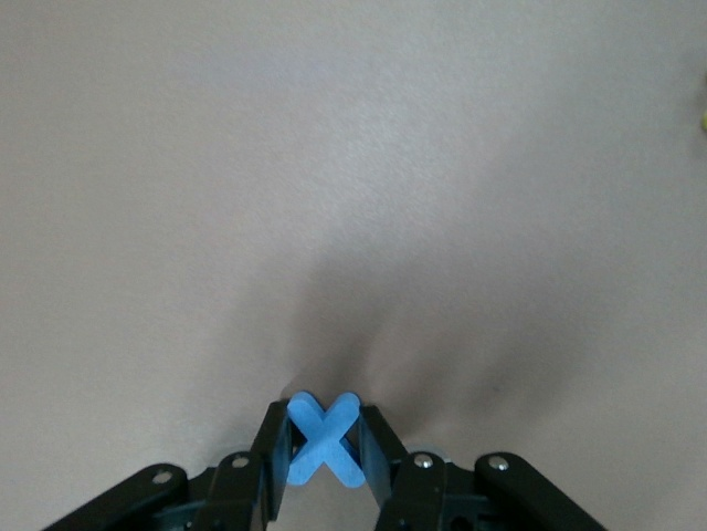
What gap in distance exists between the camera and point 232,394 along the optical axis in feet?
0.515

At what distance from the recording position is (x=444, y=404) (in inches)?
5.95

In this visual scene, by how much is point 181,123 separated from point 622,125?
0.152 m

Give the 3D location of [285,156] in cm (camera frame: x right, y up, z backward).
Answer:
(-2.5, 3.9, -15.1)

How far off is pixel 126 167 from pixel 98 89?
30mm

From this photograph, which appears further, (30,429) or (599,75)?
(30,429)

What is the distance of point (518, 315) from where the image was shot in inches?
5.81

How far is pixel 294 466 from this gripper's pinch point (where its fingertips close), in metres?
0.021

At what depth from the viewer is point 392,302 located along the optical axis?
0.151 m

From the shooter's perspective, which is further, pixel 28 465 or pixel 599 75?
pixel 28 465

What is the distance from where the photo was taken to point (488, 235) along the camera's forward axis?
147mm

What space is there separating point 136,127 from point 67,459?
0.129 metres

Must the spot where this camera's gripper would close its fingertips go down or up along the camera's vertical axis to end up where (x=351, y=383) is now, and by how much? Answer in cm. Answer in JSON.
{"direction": "up", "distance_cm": 1.8}

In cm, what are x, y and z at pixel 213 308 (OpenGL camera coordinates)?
(-5.2, -1.5, -15.6)

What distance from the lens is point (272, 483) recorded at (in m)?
0.125

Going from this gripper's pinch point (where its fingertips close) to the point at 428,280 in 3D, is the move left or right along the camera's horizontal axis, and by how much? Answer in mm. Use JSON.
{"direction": "right", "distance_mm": 36}

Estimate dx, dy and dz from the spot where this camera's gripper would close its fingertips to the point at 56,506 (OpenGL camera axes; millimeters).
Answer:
(-105, -33, -1)

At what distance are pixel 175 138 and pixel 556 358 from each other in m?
0.156

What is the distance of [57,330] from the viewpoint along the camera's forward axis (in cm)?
16.1

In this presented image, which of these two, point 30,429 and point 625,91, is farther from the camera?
point 30,429

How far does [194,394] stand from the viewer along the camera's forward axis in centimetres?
15.8

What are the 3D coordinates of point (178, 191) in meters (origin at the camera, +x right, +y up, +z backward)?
(-0.064, 0.027, -0.154)

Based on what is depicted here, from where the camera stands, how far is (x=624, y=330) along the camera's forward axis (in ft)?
0.475

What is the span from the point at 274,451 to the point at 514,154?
0.404 feet

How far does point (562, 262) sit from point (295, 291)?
93mm
